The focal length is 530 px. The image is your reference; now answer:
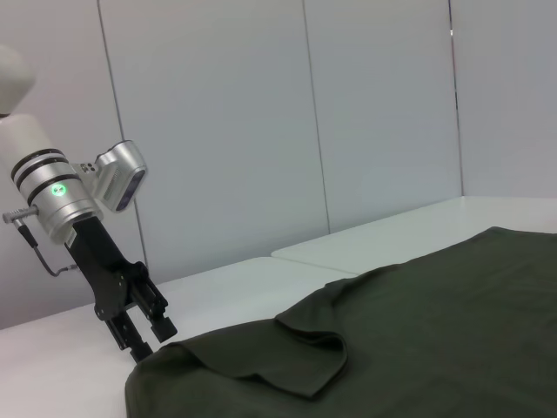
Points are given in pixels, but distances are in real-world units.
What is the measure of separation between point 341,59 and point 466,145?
16.08 inches

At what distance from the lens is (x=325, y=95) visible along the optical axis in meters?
1.11

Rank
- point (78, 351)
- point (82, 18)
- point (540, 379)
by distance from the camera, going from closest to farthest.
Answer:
point (540, 379)
point (78, 351)
point (82, 18)

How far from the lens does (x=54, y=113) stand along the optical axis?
33.07 inches

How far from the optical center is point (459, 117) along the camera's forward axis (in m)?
1.30

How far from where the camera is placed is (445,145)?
4.267 feet

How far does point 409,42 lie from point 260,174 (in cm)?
48.8

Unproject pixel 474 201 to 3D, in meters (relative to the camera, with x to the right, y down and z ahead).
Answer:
(0.454, -0.020, 1.262)

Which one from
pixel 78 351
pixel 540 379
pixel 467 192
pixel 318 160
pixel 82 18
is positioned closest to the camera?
pixel 540 379

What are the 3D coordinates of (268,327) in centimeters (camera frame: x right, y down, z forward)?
(-1.7, 12.9, 57.9)

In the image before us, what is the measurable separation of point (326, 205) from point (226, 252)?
0.25m

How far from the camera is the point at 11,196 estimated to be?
2.667 feet

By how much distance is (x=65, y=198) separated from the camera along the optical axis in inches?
22.24

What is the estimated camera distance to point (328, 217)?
44.90 inches

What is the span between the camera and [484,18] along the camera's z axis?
119.5 cm

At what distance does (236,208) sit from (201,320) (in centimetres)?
37.3

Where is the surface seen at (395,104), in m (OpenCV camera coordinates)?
(0.255, -0.242, 1.209)

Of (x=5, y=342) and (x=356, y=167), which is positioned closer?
(x=5, y=342)

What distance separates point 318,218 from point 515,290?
547 mm

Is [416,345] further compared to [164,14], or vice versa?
[164,14]

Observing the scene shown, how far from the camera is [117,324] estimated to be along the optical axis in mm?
565

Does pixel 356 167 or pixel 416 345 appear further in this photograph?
pixel 356 167

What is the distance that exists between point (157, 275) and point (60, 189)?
1.319 feet
